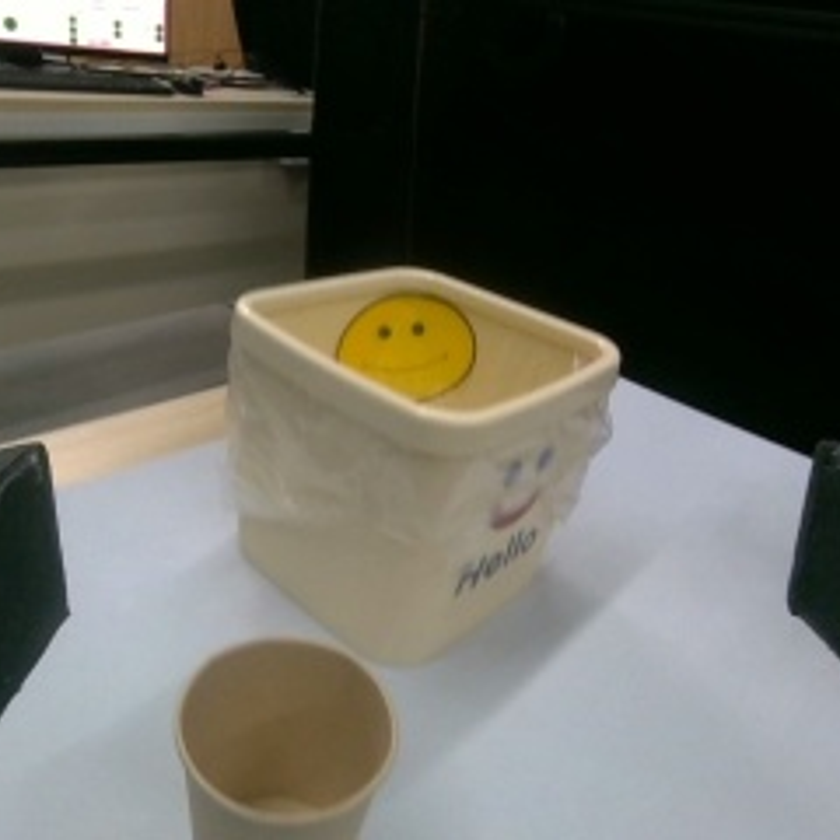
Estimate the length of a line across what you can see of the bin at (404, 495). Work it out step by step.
Physical size ≈ 22.0 cm
Opposite edges: (324, 625), (456, 282)
Apparent size = √((456 - 324)² + (625 - 282)²) = 368 px
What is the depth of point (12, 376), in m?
1.83
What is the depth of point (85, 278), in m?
1.72
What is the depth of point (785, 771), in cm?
35.3
